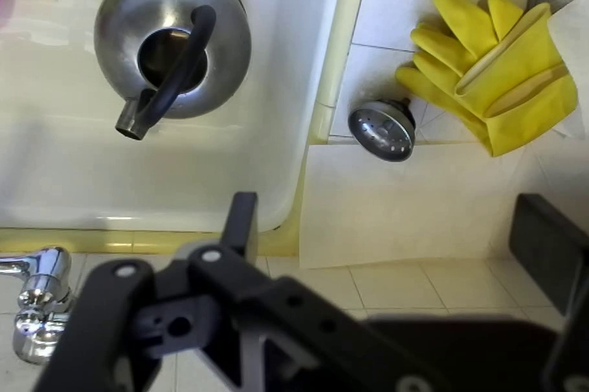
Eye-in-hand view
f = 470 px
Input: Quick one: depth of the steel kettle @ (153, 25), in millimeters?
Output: Maybe 521mm.
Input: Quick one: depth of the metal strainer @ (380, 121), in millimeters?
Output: Maybe 518mm.
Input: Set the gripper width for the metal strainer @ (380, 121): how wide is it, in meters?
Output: I'd say 0.074m.
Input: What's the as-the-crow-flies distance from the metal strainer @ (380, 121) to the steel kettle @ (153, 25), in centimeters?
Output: roughly 27.1cm
